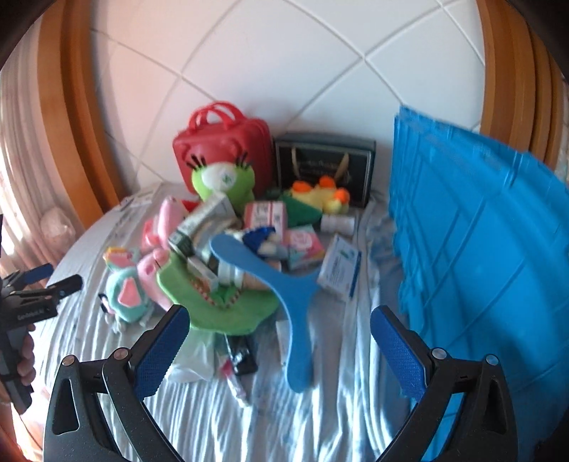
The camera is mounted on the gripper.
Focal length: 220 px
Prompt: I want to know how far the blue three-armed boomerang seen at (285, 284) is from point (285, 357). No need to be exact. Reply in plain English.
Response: 0.11 m

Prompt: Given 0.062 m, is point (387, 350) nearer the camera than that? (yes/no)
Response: no

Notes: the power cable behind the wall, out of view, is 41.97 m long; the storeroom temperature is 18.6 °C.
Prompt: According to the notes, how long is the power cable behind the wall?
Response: The power cable behind the wall is 41.97 m long.

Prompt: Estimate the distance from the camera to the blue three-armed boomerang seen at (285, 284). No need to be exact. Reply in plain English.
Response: It's about 0.31 m away.

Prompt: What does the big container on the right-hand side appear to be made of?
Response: Plastic

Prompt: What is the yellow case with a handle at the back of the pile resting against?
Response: The case is red, against a pale wall.

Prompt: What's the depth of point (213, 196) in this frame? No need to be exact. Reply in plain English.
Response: About 0.39 m from the camera.

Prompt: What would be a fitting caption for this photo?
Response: Gripper facing a jumbled heap of toys

